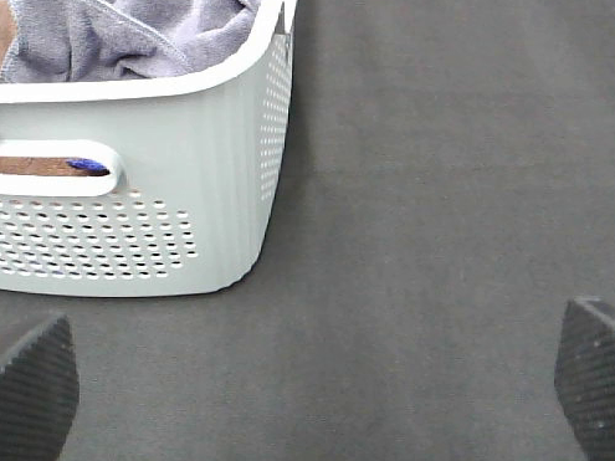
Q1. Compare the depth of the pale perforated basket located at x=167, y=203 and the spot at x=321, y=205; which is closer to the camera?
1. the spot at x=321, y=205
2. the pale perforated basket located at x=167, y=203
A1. 2

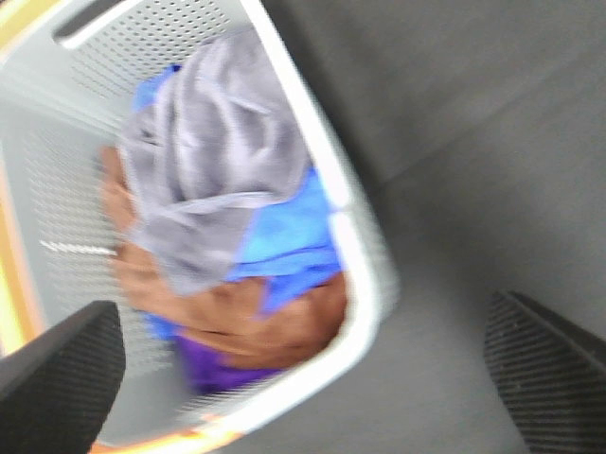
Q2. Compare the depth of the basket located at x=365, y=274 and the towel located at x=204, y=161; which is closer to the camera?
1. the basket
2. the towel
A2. 1

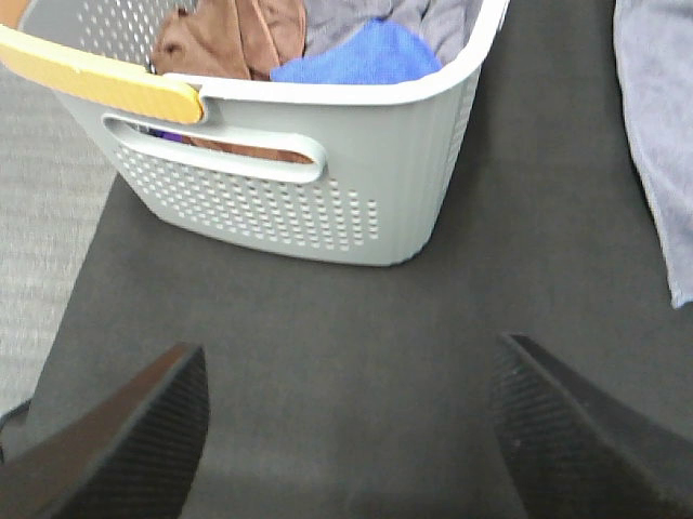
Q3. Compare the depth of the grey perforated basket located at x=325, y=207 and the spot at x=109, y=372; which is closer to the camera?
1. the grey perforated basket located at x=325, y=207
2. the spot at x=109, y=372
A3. 1

